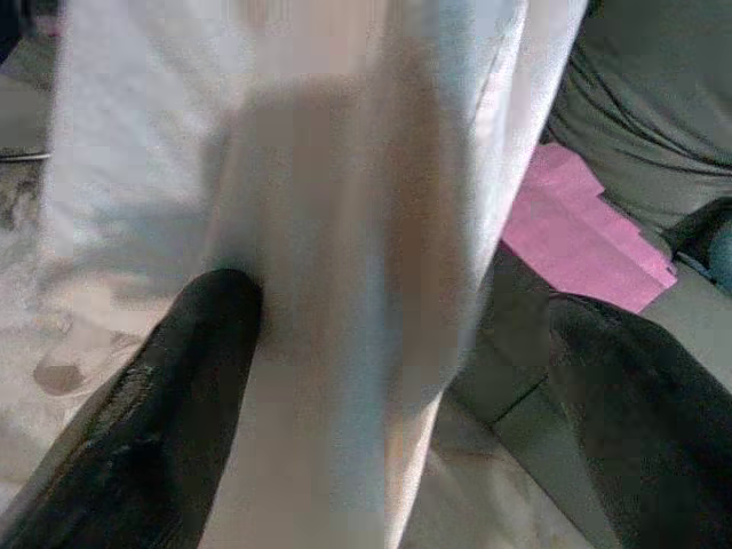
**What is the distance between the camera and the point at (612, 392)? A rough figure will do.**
Measured from the camera, the point at (612, 392) is 7 cm away.

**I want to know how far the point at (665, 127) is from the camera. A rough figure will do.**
The camera sees the point at (665, 127) at a depth of 96 cm.

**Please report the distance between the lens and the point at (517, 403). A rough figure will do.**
From the viewpoint of this photo, the point at (517, 403) is 85 cm away.

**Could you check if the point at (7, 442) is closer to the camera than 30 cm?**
No

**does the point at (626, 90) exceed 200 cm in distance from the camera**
No

